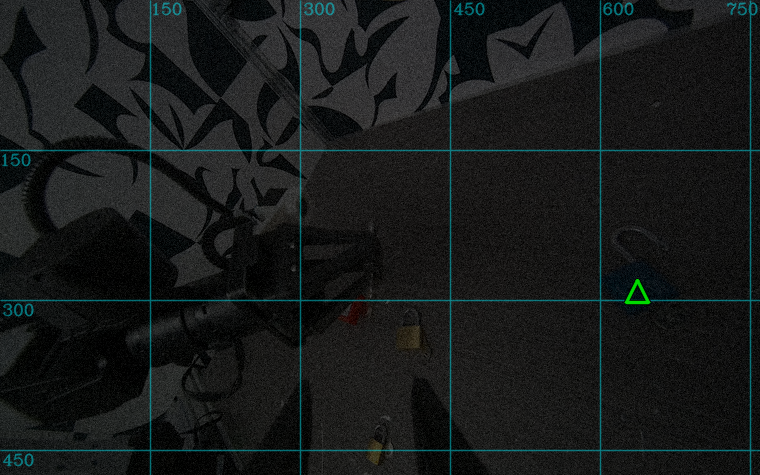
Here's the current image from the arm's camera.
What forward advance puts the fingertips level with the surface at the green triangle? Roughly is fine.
12 cm.
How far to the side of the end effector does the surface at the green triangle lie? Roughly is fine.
Right 24 cm.
